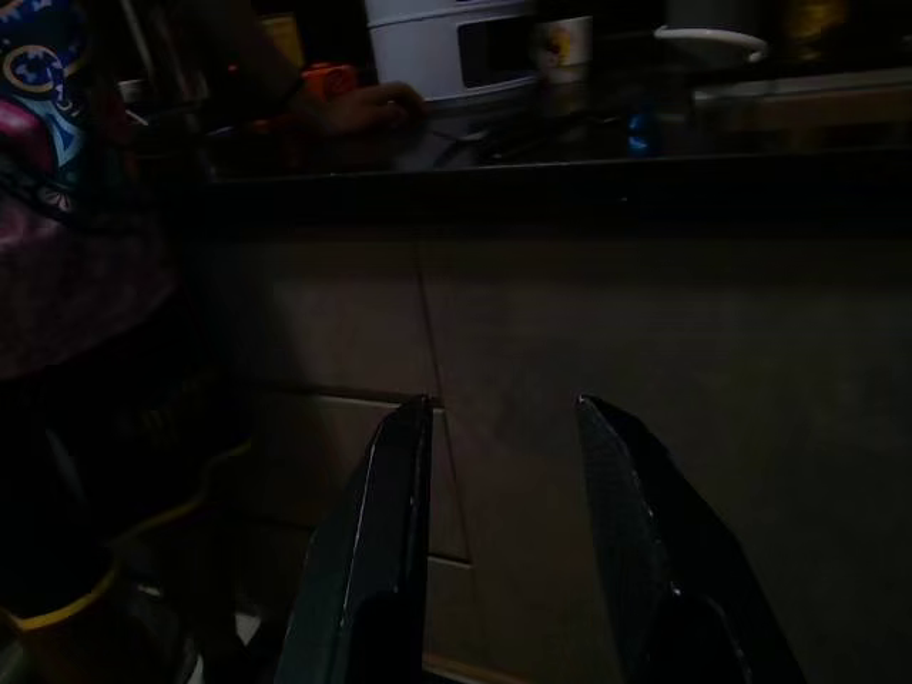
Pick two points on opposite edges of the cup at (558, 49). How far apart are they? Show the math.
Real size ~ 8.1 cm
Edge pixels: (535, 49), (592, 49)
Size in pixels = 592 - 535 = 57 px
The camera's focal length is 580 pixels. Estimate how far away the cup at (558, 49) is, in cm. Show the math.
Distance from the camera = focal length * real size / size in pixels = 580 * 8.1 / 57 = 82.4 cm
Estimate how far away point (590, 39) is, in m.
0.807
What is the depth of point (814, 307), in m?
0.377
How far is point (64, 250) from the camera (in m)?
0.423
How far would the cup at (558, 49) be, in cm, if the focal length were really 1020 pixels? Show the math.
Distance from the camera = focal length * real size / size in pixels = 1020 * 8.1 / 57 = 144.9 cm
